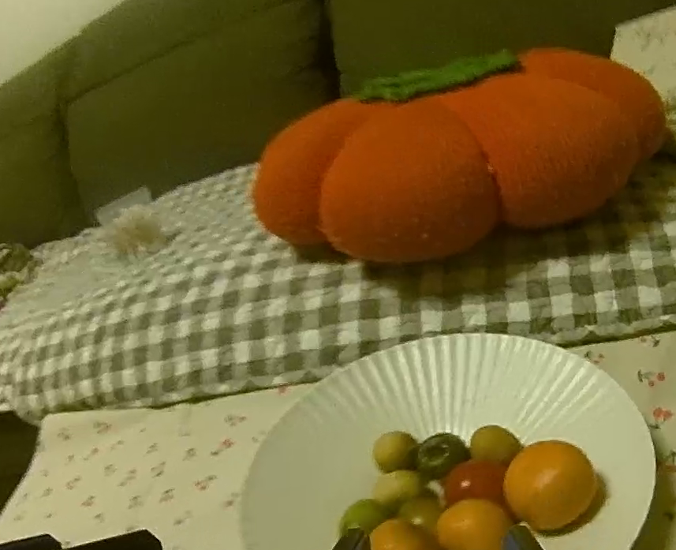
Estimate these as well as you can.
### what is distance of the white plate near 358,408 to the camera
34.6cm

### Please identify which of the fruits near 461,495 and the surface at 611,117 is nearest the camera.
the fruits near 461,495

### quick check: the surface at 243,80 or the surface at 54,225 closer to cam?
the surface at 243,80

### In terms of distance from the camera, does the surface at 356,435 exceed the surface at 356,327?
no

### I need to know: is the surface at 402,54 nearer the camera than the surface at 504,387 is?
no

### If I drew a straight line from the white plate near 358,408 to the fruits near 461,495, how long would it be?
10.1cm

